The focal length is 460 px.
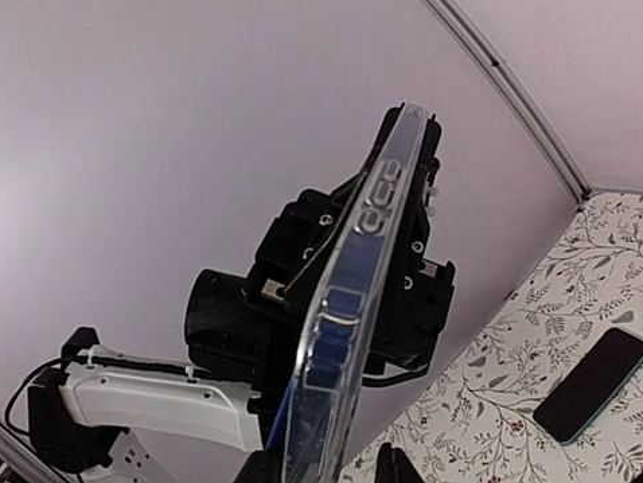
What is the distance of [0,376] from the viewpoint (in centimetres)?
59.3

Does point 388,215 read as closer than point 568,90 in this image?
Yes

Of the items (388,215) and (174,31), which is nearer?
(388,215)

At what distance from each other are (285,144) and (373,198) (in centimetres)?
55.7

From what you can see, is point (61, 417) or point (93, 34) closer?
point (61, 417)

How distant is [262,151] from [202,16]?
21.9 cm

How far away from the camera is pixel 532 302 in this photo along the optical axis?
628 millimetres

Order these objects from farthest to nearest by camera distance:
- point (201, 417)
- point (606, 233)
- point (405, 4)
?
point (405, 4), point (606, 233), point (201, 417)

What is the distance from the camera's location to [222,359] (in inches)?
11.80

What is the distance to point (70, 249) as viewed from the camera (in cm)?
59.7

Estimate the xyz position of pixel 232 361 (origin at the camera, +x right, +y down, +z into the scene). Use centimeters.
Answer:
(-6.0, 8.0, 29.7)

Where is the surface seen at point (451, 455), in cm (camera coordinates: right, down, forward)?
(16.5, 27.2, 52.4)

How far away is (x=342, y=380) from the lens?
74mm

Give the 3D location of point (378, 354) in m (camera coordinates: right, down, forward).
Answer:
(0.027, 0.053, 0.211)

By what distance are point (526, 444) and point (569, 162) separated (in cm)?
50.0

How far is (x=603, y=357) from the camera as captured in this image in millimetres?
443

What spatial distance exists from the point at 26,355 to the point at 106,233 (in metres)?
0.246

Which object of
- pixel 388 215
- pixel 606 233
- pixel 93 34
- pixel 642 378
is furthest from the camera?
pixel 606 233

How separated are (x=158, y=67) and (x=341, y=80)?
266 mm

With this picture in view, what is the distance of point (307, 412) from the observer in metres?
0.078

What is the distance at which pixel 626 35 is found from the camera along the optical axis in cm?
43.2

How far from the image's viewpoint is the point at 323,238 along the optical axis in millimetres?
221

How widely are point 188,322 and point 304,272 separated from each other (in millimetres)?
132
